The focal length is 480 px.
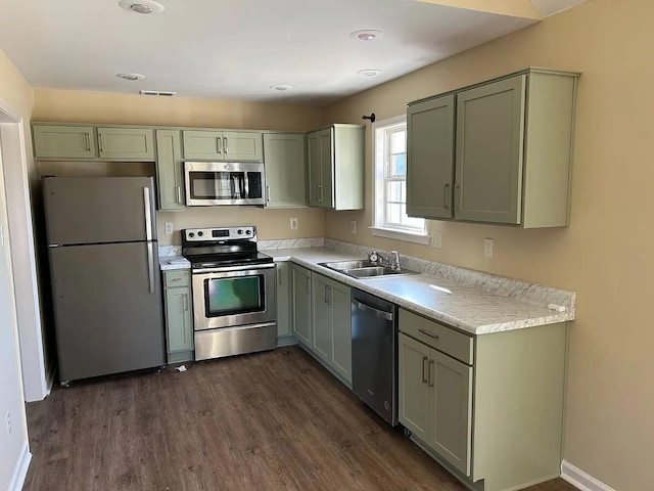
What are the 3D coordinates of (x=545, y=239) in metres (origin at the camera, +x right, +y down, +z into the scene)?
(1.19, -0.03, 2.60)

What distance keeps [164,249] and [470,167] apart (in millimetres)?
3167

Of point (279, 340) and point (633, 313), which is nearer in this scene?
point (633, 313)

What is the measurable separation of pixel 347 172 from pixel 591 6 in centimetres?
238

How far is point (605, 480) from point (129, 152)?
412 centimetres

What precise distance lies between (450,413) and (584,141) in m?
1.51

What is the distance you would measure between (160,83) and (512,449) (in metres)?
3.64

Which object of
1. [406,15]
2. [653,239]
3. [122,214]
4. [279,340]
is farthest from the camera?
[279,340]

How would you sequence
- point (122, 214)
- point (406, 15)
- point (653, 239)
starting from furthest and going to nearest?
point (122, 214)
point (406, 15)
point (653, 239)

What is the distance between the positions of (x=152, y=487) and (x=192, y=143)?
9.59 feet

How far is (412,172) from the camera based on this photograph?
3100mm

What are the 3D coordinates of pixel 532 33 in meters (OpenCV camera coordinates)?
(1.12, -1.16, 2.60)

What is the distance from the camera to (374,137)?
417cm

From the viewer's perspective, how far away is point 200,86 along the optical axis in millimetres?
4074

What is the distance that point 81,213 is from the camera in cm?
371

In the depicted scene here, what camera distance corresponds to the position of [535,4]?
97.3 inches

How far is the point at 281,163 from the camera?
15.7 ft

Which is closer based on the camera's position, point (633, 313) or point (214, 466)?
point (633, 313)

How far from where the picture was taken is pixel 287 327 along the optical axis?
468cm

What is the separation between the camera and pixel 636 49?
2.09 meters

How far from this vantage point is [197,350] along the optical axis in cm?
427

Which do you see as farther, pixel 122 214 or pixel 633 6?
pixel 122 214

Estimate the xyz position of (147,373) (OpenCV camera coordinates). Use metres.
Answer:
(-1.54, 1.10, 4.09)
